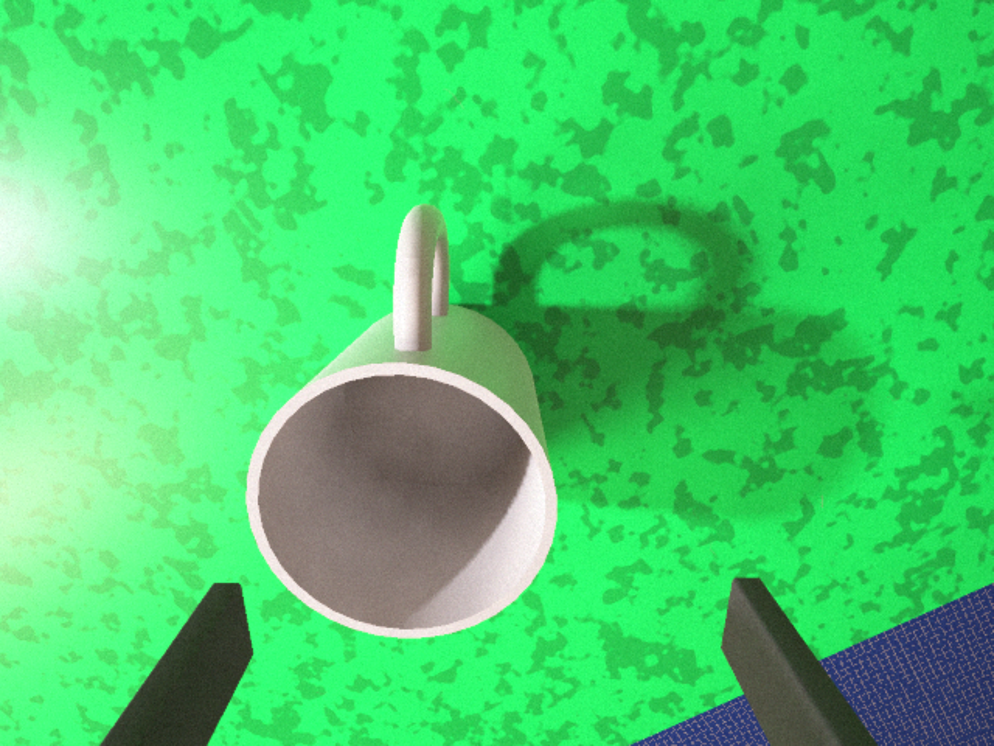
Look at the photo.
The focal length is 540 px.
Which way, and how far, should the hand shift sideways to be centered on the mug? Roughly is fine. 3 centimeters to the left
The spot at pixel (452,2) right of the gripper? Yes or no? No
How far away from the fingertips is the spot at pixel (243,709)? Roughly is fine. Roughly 25 centimeters
